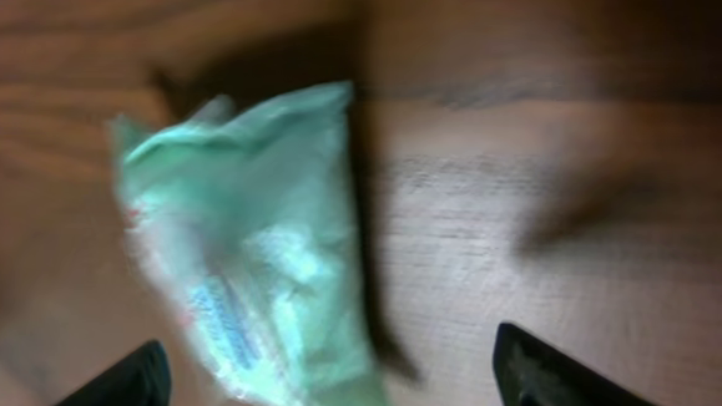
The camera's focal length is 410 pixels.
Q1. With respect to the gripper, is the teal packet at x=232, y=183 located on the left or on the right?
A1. left

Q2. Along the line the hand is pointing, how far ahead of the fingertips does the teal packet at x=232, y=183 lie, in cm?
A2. 2.5

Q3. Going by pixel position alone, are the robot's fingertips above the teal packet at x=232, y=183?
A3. no

